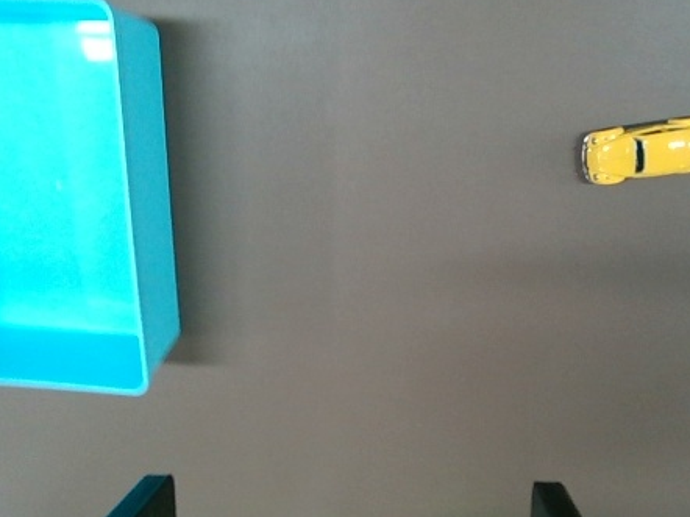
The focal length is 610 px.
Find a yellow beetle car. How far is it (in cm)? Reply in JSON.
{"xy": [676, 146], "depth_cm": 50.1}
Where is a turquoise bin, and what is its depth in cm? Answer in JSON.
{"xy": [32, 256], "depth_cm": 60.6}
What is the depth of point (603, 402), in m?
0.624
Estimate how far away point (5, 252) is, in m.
0.606
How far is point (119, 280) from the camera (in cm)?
60.9
